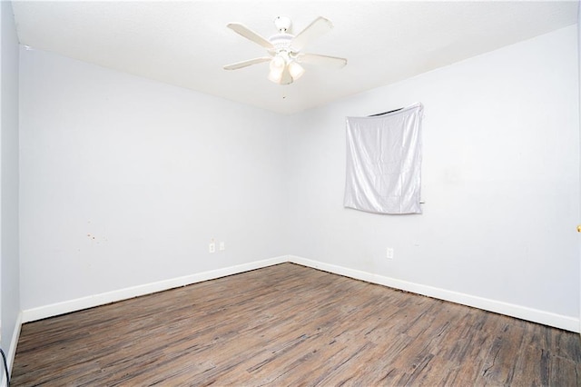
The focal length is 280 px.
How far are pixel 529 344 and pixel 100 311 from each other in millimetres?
3562

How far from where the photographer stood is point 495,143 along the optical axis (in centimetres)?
254

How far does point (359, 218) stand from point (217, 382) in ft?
8.24

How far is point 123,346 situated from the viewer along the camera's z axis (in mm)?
1997

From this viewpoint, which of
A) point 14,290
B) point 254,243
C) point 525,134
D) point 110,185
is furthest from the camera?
point 254,243

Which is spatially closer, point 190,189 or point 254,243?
point 190,189

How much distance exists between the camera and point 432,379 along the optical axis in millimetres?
1638

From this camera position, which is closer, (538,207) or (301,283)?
(538,207)

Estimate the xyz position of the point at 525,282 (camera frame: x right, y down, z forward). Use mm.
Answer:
(2024, 764, 2391)

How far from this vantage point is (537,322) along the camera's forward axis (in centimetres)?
231

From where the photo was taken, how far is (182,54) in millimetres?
2572

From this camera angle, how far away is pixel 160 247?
315cm

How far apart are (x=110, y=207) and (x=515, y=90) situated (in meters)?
3.96

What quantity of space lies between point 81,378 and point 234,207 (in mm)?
2444

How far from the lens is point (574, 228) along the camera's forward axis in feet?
7.14

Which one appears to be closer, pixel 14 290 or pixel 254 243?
pixel 14 290

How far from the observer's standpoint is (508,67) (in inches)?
97.0

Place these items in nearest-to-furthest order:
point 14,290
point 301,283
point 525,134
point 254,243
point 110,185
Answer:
point 14,290
point 525,134
point 110,185
point 301,283
point 254,243

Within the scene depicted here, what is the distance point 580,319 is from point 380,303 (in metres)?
1.46

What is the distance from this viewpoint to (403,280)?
3.16 meters

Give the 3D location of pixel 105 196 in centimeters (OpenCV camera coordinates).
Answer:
(-186, 3, 279)

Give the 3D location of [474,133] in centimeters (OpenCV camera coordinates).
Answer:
(176, -58, 266)

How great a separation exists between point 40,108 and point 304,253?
11.5ft
